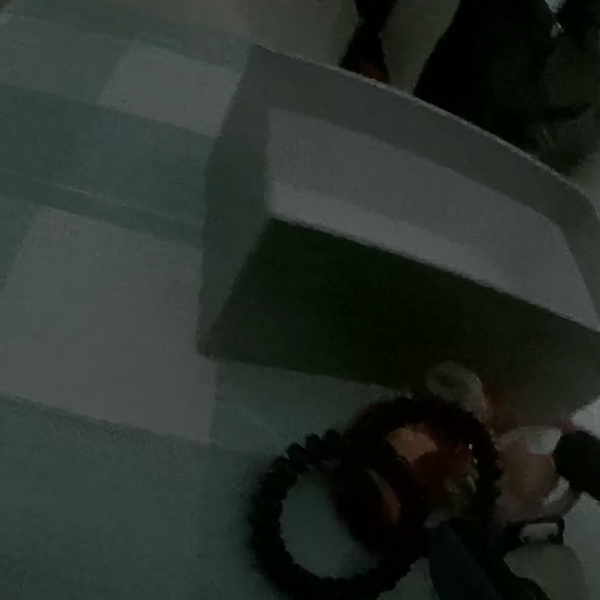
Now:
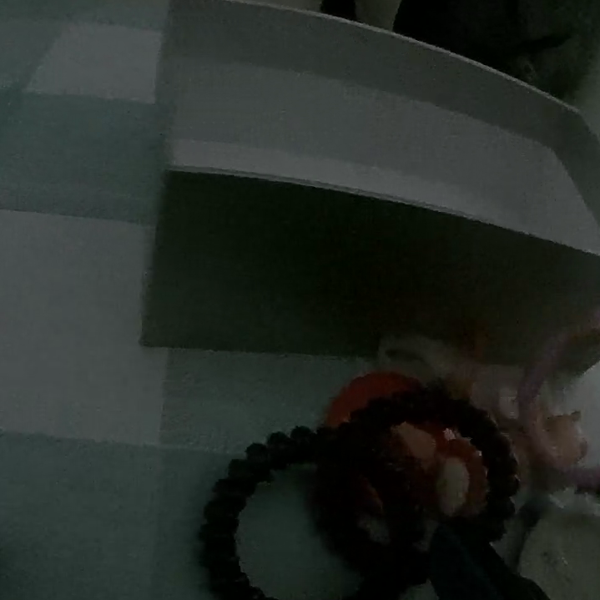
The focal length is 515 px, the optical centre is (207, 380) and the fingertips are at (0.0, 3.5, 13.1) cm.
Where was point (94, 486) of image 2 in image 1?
[151, 469]
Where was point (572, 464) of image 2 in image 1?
[544, 496]
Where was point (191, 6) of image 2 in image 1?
[271, 59]
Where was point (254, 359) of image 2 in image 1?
[292, 375]
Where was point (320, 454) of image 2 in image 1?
[346, 459]
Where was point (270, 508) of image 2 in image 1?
[302, 501]
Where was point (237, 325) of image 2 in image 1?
[283, 346]
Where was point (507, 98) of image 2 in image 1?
[529, 178]
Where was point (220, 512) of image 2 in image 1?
[265, 500]
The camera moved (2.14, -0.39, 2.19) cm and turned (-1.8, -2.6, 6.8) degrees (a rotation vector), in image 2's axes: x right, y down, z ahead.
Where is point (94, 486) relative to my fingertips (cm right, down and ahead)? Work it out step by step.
In image 1: (151, 469)
Lens distortion: small
Corrected for the turn = (151, 469) rotated by (1.8, 2.6, -6.8) degrees = (185, 457)
Disparity in x = 185 − 94 = 91 px
Pixels from centre = 185 − 207 = -22 px
Depth = (focal length × move right − pixels from centre × move ahead) / disparity = (515 × 2.14 − (-22) × 2.19) / 91 = (1102.1 − (-48.18)) / 91 = 1150.28 / 91 = 12.6 cm
Right of the camera = (x − centre x) × depth / focal length = (94 − 207) × 12.6 / 515 = -2.8 cm
Down from the camera = (y − centre y) × depth / focal length = (486 − 380) × 12.6 / 515 = 2.6 cm
Offset = (right, down, depth) − fingertips = (-2.8, 2.6, 12.6) − (0.0, 3.5, 13.1) = (-2.8, -0.9, -0.5) cm
Between the fingers? maybe
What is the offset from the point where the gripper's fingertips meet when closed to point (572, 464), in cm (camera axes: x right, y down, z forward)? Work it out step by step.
In image 1: (544, 496)
Lens distortion: noticeable, but triangulation still works here
Corrected for the turn = (544, 496) rotated by (1.8, 2.6, -6.8) degrees = (587, 440)
Disparity in y = 440 − 464 = -24 px
Pixels from centre = 440 − 380 = 60 px
Depth = (focal length × move down − pixels from centre × move ahead) / disparity = (515 × (-0.39) − 60 × 2.19) / (-24) = (-200.85 − 131.4) / (-24) = -332.25 / (-24) = 13.8 cm
Right of the camera ≈ 12.1 cm
Down from the camera ≈ 2.8 cm
Offset = (right, down, depth) − fingertips = (12.1, 2.8, 13.8) − (0.0, 3.5, 13.1) = (12.1, -0.7, 0.7) cm
Between the fingers? no
